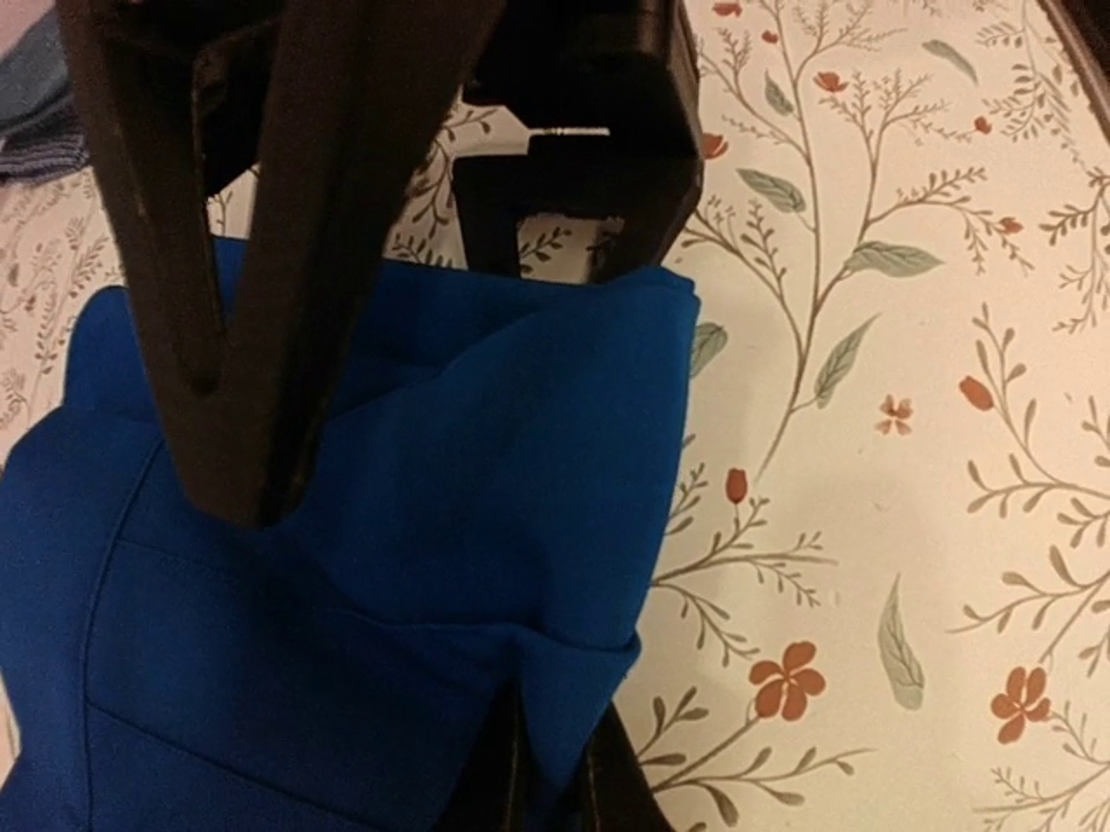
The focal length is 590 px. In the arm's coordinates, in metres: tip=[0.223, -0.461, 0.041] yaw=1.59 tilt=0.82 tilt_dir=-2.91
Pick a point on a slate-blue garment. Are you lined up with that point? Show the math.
Slate-blue garment: at (295, 676)
Where the gripper would land if lowered vertically: (551, 707)
Gap right in the image ≈ -0.051 m
Gap up in the image ≈ 0.001 m
Image right, in the arm's axes = (cos(yaw), sin(yaw)) = (cos(1.59), sin(1.59)) = (-0.019, 1.000)
Image up, in the arm's axes = (-sin(yaw), cos(yaw)) = (-1.000, -0.019)
Move = gap right × image right + gap up × image up = -0.051 × (-0.019, 1.000) + 0.001 × (-1.000, -0.019) = (0.000, -0.051) m
Target = tip + move = (0.223, -0.461) + (0.000, -0.051) = (0.223, -0.512) m
Length of the move = √(0.000² + (-0.051)²) = 0.051 m
Lined up (within 0.02 m)? 0.051 ≥ 0.02, so no
